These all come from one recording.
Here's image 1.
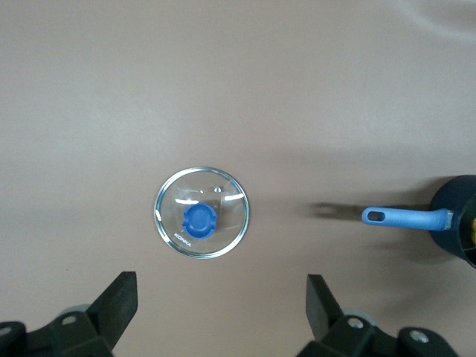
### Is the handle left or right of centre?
Right.

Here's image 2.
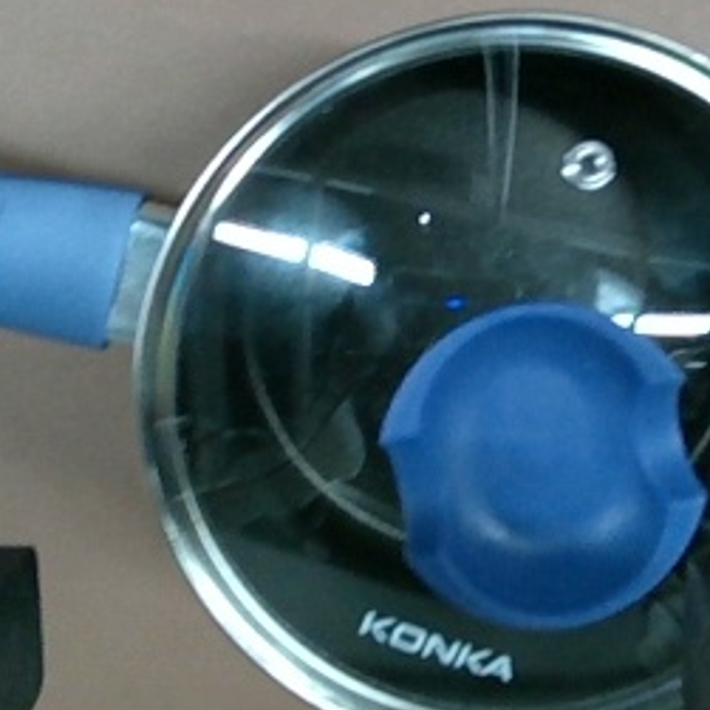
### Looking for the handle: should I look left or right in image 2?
Left.

